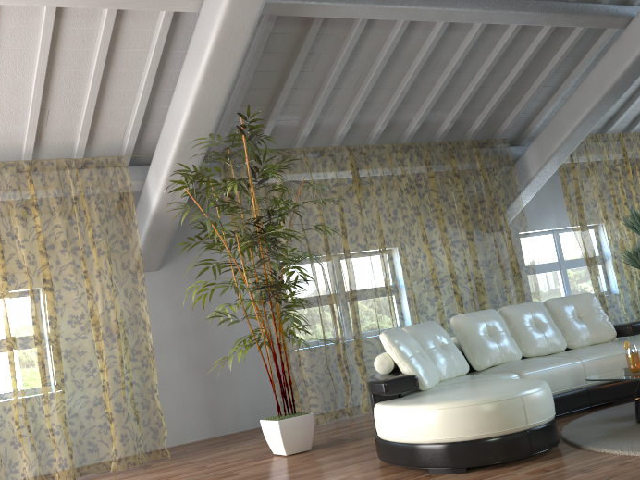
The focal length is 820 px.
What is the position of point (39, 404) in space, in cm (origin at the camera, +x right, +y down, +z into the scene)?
(-426, 250, 1223)

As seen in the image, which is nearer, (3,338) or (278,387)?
(278,387)

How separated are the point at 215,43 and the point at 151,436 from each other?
8.00m

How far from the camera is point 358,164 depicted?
12877 millimetres

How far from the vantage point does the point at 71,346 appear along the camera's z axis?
12.4 metres

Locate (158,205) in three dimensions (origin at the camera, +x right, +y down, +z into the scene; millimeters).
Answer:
(-1377, -292, 6924)

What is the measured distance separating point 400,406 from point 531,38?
4.71m

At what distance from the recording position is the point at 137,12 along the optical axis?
5.88 meters

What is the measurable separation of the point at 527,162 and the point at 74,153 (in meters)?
4.96

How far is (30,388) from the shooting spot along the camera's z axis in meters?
12.2

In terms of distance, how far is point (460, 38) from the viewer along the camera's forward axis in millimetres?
7574

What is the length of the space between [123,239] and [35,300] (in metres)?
1.62

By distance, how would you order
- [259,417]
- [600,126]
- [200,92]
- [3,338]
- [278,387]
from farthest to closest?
[3,338] > [278,387] > [600,126] > [259,417] > [200,92]

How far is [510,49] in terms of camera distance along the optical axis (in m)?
8.01

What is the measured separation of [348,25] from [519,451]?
3.91 m

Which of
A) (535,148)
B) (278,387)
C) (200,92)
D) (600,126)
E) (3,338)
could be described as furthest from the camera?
(3,338)

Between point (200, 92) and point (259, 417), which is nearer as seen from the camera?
point (200, 92)

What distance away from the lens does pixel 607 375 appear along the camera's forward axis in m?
5.05

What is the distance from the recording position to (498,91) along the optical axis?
8502mm

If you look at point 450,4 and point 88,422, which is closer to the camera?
point 450,4

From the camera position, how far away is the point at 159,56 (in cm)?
623

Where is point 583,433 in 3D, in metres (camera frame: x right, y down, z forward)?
(1.53, 1.13, 4.90)

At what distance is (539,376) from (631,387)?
82 cm
